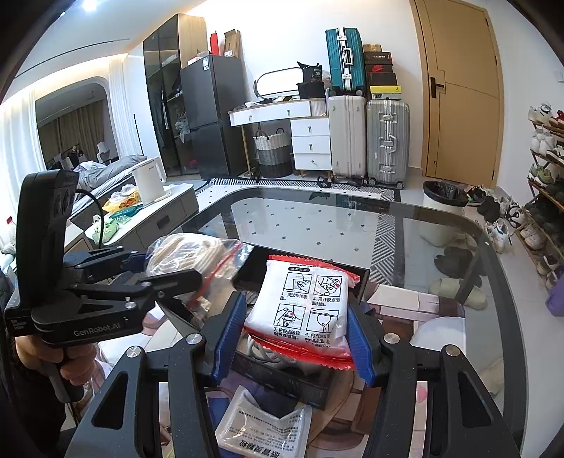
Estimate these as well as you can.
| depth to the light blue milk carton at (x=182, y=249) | Not visible. |
| the point at (x=238, y=118) depth estimate | 1.8 m. |
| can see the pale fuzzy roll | False. |
| the point at (x=262, y=109) depth | 1.7 m. |
